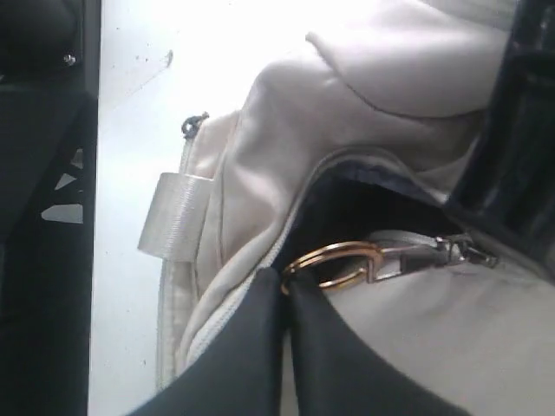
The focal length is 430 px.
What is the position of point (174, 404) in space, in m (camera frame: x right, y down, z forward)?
(-0.015, 0.031, 0.062)

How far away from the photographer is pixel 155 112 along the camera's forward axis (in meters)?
0.354

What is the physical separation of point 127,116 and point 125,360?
192 mm

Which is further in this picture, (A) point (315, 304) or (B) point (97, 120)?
(B) point (97, 120)

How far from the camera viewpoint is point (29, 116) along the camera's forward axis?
1.249 ft

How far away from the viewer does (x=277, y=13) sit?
34.7 centimetres

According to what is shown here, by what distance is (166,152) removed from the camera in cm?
34.3

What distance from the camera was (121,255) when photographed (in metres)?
0.331

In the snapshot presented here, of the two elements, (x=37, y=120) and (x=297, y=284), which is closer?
(x=297, y=284)

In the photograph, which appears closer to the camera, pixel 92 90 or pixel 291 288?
pixel 291 288

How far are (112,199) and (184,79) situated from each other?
11.4 cm

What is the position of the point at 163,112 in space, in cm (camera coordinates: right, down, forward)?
(-9.3, -6.4, 35.2)

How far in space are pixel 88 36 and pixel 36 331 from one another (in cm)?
26.5

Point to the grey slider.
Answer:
(460, 250)

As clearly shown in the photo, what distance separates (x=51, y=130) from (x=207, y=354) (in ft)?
1.184

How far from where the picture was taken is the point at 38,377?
0.366 metres

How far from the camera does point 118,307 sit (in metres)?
0.322

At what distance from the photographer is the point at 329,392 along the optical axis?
6.3 centimetres
